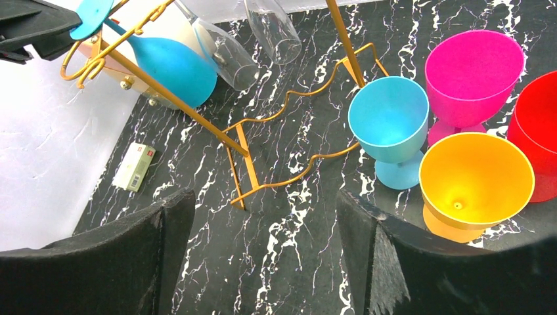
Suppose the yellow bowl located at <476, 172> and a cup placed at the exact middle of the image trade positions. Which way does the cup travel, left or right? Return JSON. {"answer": "right"}
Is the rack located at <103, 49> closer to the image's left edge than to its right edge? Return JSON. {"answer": "yes"}
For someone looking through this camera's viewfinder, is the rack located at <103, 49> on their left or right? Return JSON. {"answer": "left"}
